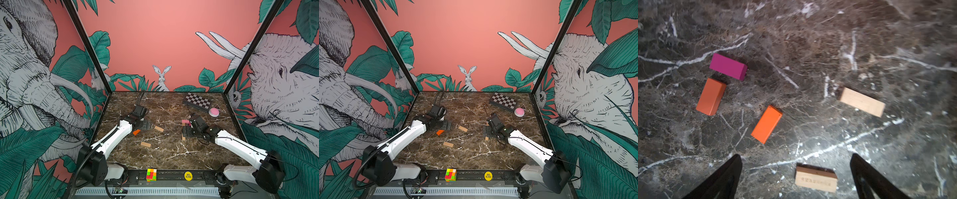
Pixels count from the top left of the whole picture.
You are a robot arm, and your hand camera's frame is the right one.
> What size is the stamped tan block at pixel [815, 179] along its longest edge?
7.4 cm
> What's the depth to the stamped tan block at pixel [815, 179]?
19.9 cm
